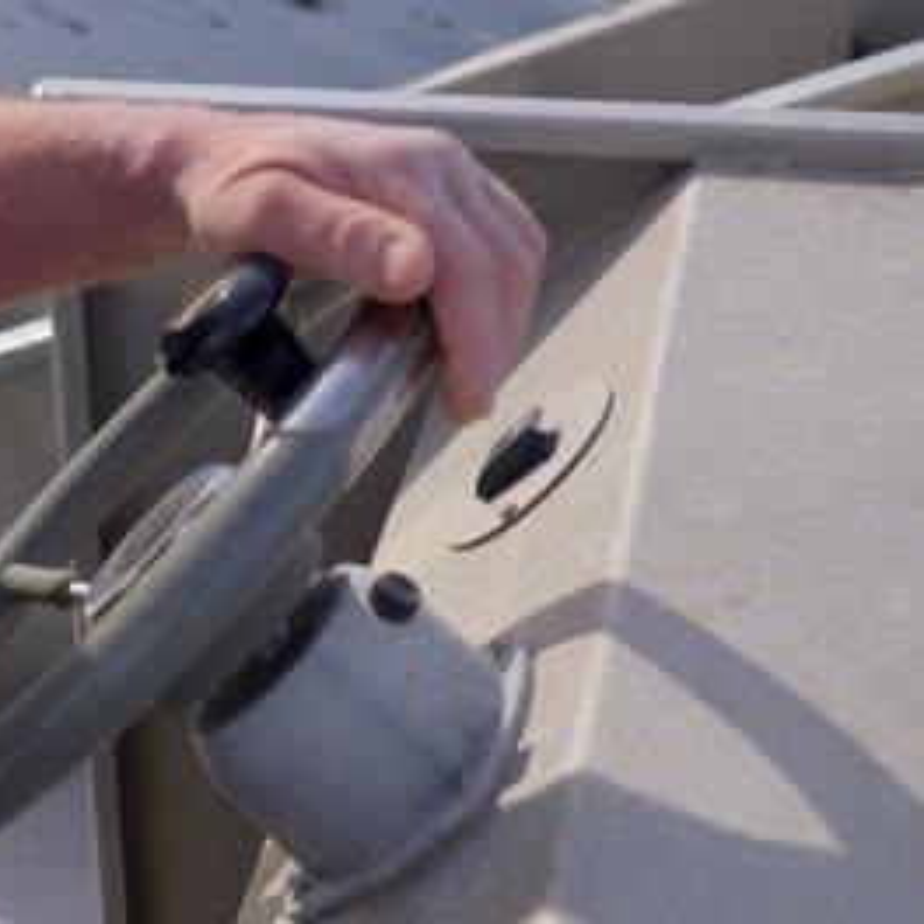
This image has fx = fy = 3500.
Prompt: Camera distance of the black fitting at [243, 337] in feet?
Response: 5.3 ft

